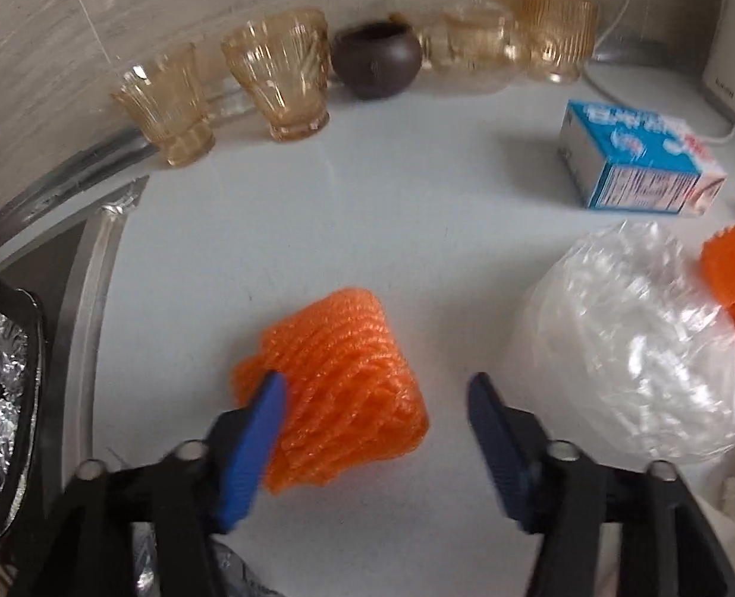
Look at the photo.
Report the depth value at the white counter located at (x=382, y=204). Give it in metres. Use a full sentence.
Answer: The camera is separated from the white counter located at (x=382, y=204) by 0.208 metres.
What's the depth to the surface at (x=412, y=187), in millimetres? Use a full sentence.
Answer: Relative to the camera, the surface at (x=412, y=187) sits at a depth of 212 millimetres.
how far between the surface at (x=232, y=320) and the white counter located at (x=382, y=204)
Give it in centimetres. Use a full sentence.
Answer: As the crow flies, the surface at (x=232, y=320) to the white counter located at (x=382, y=204) is 10.6 centimetres.
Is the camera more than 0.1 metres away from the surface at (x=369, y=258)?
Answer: yes
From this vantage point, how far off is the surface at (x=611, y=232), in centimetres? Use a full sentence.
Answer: The surface at (x=611, y=232) appears at a camera distance of 13.8 centimetres.
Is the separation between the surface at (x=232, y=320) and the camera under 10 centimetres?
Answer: no
